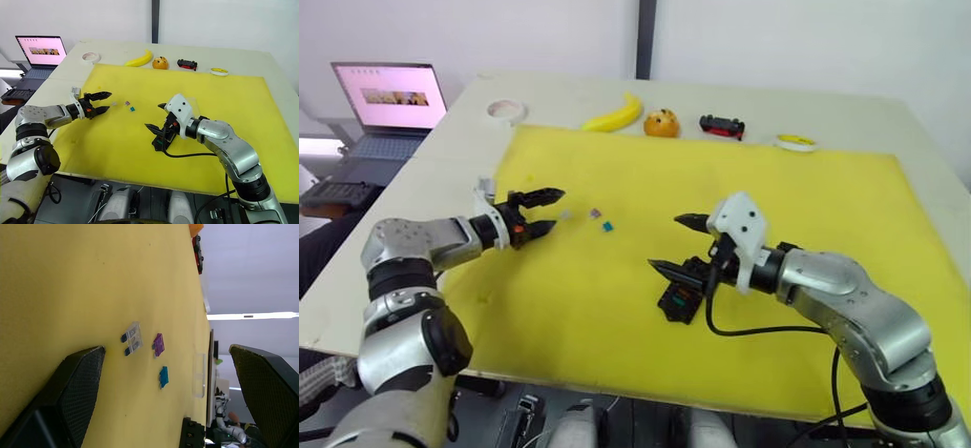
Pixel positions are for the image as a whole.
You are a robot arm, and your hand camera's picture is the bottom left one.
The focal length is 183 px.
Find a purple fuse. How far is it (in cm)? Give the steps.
Location: (159, 345)
Edges: (158, 333), (158, 356)
Size in pixels = 356 - 333 = 23 px
True size ≈ 2.2 cm
Depth = focal length * true size / size in pixels = 183 * 2.2 / 23 = 17.5 cm
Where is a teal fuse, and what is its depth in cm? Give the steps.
Location: (164, 377)
Edges: (164, 366), (164, 387)
Size in pixels = 387 - 366 = 21 px
True size ≈ 2.3 cm
Depth = focal length * true size / size in pixels = 183 * 2.3 / 21 = 20.0 cm
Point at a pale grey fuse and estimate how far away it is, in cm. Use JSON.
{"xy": [132, 337], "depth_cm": 12.9}
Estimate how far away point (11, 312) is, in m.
0.060
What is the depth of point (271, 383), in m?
0.064
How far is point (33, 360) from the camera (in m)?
0.066
